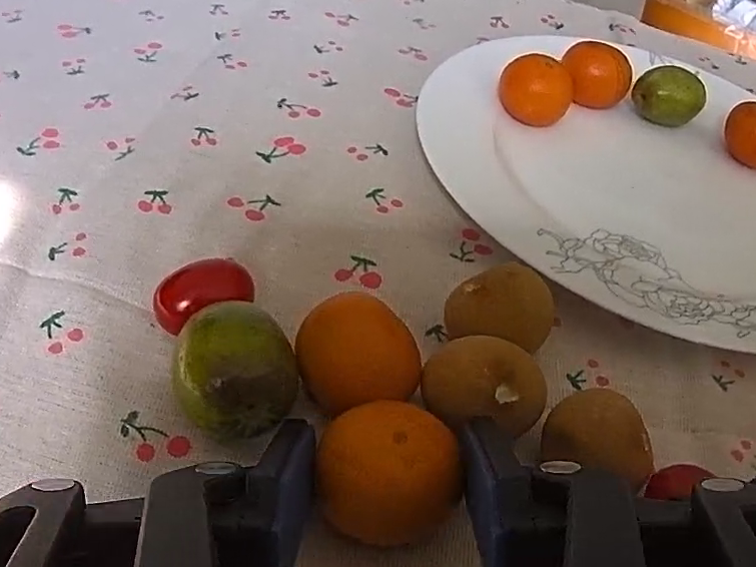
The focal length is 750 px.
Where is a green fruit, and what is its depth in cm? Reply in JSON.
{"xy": [234, 375], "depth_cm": 15.9}
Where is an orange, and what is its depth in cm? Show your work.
Position in the image: (385, 461)
Opposite edges: (389, 401), (389, 546)
Size in the image = 546 - 401 = 145 px
True size: about 2.8 cm
Depth = focal length * true size / size in the image = 750 * 2.8 / 145 = 14.5 cm
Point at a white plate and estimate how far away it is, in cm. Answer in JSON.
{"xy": [646, 220], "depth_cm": 26.3}
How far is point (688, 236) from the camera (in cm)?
26.0
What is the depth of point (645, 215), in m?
0.27
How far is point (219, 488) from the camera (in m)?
0.10
